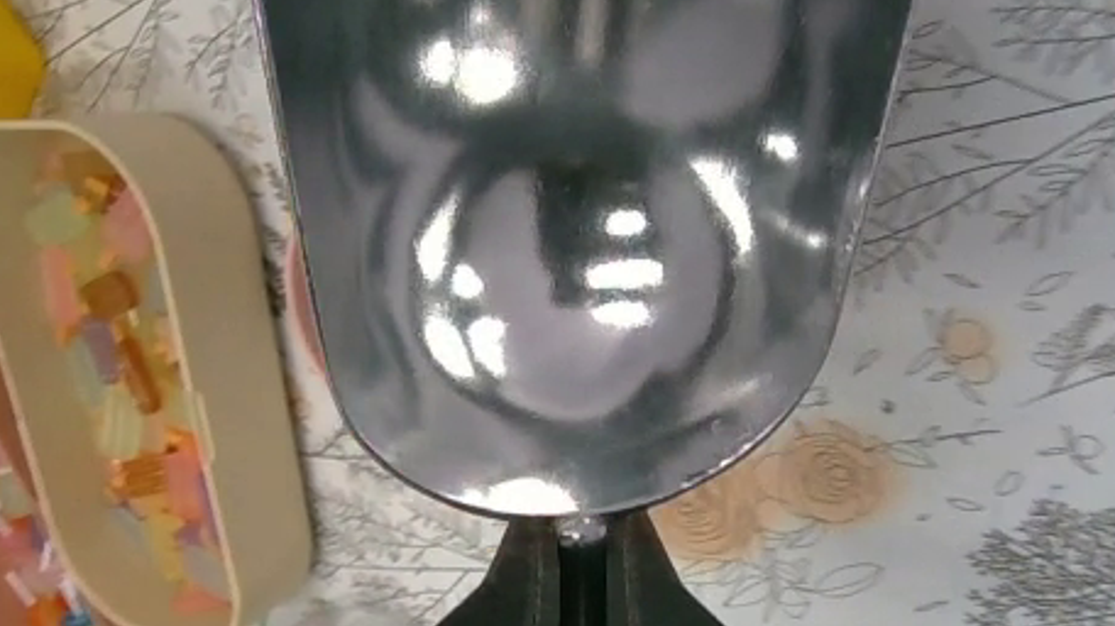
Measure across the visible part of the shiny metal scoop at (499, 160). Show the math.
Real size ≈ 5.4 cm
Endpoints: (289, 160), (874, 160)
Size in the image = 874 - 289 = 585 px
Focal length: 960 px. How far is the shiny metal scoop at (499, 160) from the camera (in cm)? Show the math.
Distance from the camera = focal length · real size / size in the image = 960 · 5.4 / 585 = 8.9 cm
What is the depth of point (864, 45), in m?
0.084
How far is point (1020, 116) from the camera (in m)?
0.204
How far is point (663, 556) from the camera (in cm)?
11.8
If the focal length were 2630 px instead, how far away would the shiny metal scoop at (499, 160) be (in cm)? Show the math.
Distance from the camera = focal length · real size / size in the image = 2630 · 5.4 / 585 = 24.3 cm
